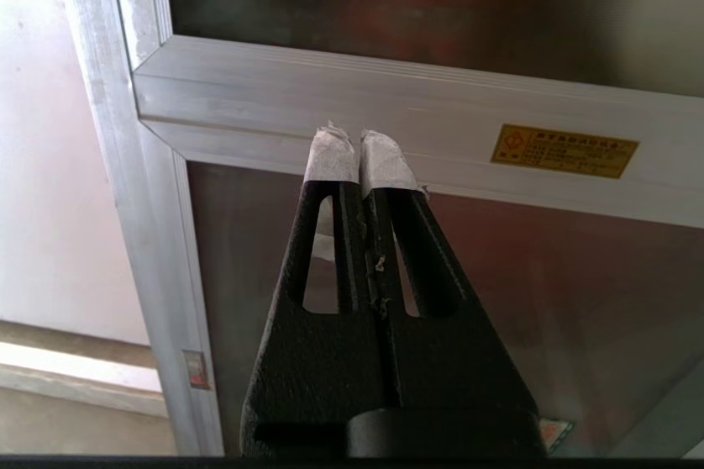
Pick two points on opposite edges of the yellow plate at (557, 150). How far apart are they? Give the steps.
True span ~ 9.0 cm
Edge pixels: (497, 142), (629, 160)
Span in the image = sqrt((629 - 497)**2 + (160 - 142)**2) = 133 px
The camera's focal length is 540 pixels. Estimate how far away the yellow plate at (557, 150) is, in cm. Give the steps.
Depth = focal length * true span / span in the image = 540 * 9.0 / 133 = 36.5 cm
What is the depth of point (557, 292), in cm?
46.0
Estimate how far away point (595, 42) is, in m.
0.323
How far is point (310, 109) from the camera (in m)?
0.379
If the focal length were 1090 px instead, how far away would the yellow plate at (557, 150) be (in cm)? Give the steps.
Depth = focal length * true span / span in the image = 1090 * 9.0 / 133 = 73.8 cm
